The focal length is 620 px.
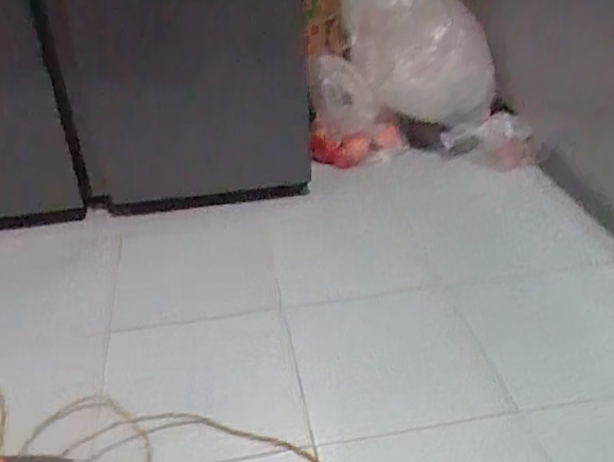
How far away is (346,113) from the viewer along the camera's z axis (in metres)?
1.585

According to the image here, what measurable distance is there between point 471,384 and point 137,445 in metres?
0.654

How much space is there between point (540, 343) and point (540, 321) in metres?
0.046

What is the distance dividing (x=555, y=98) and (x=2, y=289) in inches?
52.32

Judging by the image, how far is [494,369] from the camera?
1.215 meters

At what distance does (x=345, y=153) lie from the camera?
158.0 cm

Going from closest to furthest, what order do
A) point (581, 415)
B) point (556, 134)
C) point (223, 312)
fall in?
point (581, 415) < point (223, 312) < point (556, 134)

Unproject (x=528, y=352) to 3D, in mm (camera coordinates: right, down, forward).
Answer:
(442, 241, 1231)

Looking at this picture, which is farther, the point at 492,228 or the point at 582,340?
the point at 492,228

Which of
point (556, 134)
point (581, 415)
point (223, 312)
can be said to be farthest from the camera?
point (556, 134)

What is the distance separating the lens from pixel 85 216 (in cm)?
144.2

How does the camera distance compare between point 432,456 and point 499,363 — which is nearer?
point 432,456

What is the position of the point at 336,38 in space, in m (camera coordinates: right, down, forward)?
(0.075, -0.497, 1.600)

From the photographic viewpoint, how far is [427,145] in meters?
1.612

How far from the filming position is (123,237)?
1.309 m

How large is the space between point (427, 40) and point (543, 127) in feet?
1.180

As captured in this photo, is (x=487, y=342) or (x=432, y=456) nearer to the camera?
(x=432, y=456)

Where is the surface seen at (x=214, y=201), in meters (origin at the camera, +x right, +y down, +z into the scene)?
(-0.214, -0.067, 1.425)

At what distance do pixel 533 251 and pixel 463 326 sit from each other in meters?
0.556

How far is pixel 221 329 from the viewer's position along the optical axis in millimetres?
1131

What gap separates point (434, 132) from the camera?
5.245 feet

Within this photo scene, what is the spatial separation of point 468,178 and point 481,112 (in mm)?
169

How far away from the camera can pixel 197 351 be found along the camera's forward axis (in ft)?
3.754
